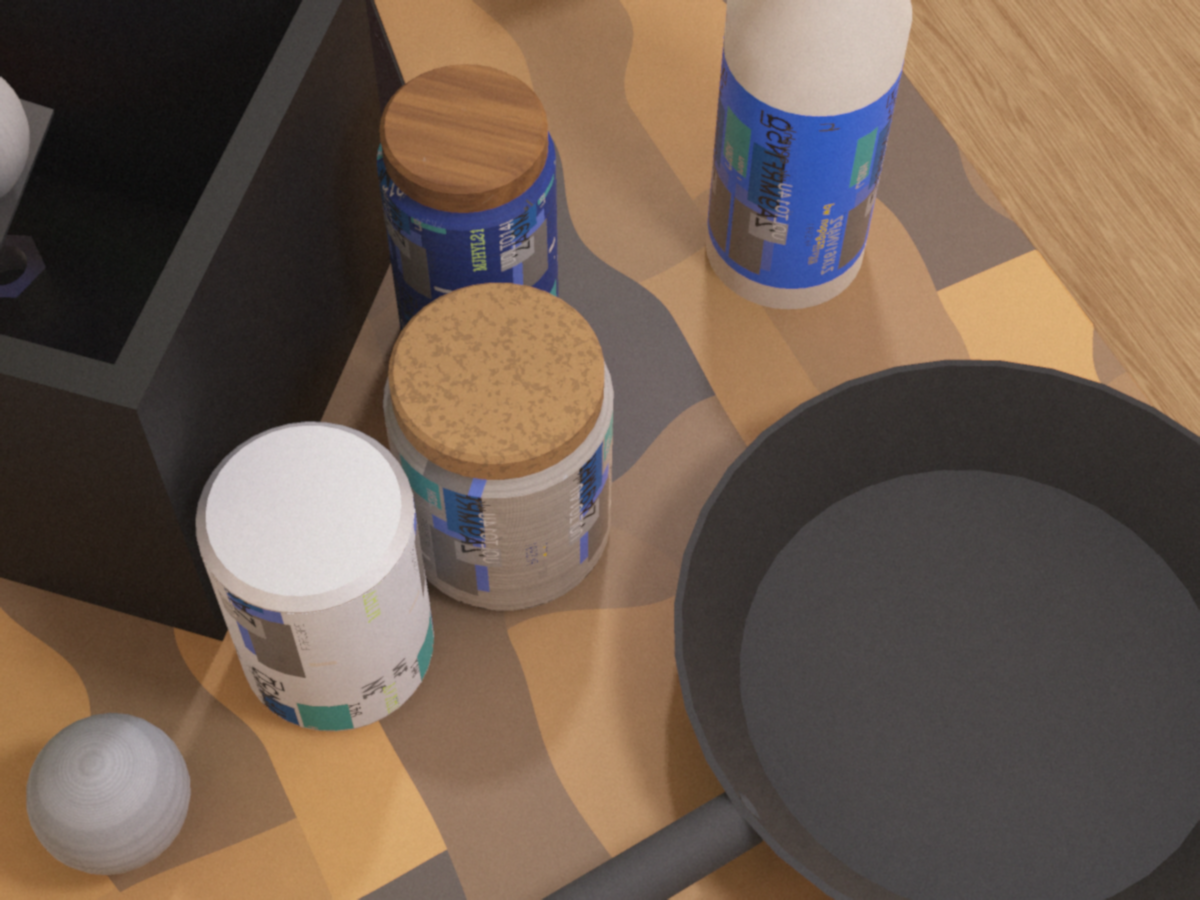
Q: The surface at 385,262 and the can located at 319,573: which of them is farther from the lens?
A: the surface at 385,262
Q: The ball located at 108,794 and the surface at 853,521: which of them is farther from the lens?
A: the surface at 853,521
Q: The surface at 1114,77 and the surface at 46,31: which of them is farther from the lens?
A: the surface at 1114,77
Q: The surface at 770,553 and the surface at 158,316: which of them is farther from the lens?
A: the surface at 770,553
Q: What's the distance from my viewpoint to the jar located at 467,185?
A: around 0.698 meters
